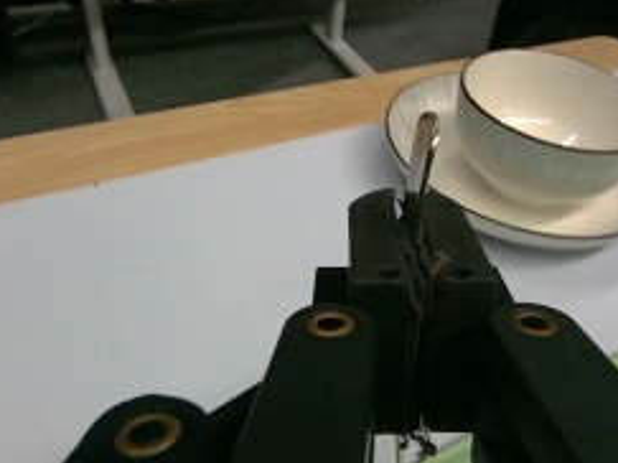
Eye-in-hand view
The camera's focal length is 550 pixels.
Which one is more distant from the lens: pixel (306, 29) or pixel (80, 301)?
pixel (306, 29)
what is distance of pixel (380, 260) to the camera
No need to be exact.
0.09 meters
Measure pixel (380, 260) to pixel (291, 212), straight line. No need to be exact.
0.24 meters
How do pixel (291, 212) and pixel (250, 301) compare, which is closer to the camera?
pixel (250, 301)
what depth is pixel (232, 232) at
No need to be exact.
0.31 meters
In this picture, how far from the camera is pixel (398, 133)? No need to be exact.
0.36 meters
